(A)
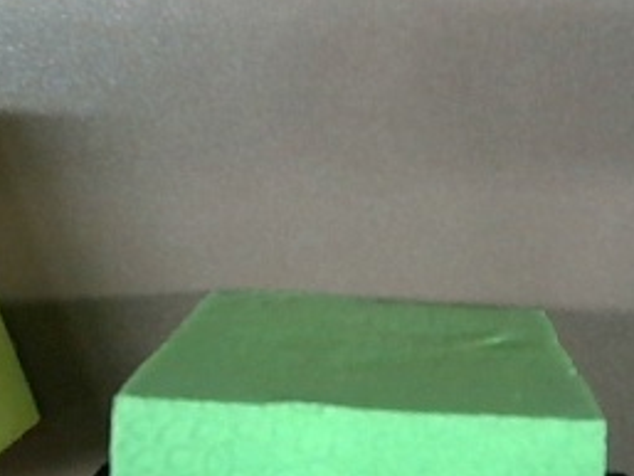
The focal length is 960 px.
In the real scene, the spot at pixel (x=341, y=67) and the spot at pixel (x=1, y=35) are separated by 2.4 inches, point to point.
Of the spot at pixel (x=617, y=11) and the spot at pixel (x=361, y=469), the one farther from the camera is the spot at pixel (x=617, y=11).
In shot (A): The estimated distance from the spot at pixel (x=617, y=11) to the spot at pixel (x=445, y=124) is 1.4 inches.
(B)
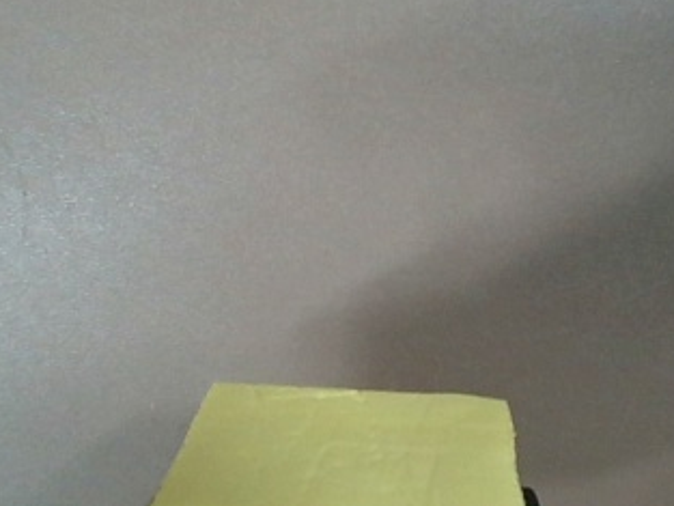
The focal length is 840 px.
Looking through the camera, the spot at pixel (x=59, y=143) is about 9.3 inches away.
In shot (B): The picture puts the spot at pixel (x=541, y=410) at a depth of 9.6 inches.
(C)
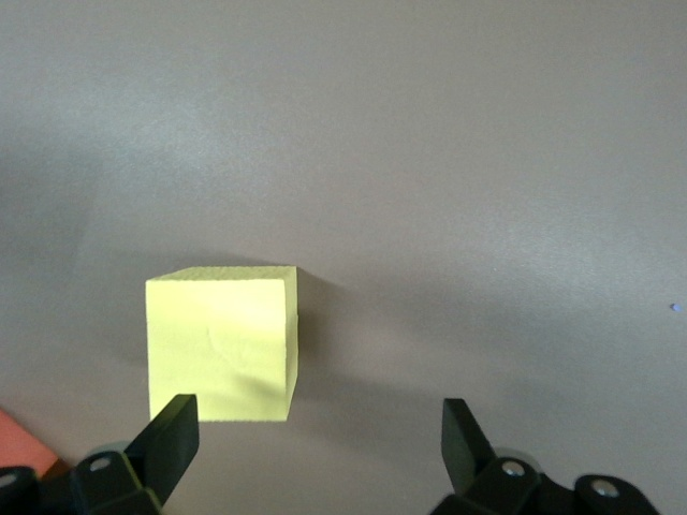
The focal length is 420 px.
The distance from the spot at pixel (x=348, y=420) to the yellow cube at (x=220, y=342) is 4.1 inches.
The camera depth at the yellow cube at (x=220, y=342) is 7.1 inches.
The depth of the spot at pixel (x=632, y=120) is 9.2 inches.
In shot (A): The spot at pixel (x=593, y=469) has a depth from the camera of 4.6 inches.
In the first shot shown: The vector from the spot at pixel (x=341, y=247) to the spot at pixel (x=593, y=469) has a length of 2.7 inches.
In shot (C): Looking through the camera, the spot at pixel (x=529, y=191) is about 9.3 inches away.
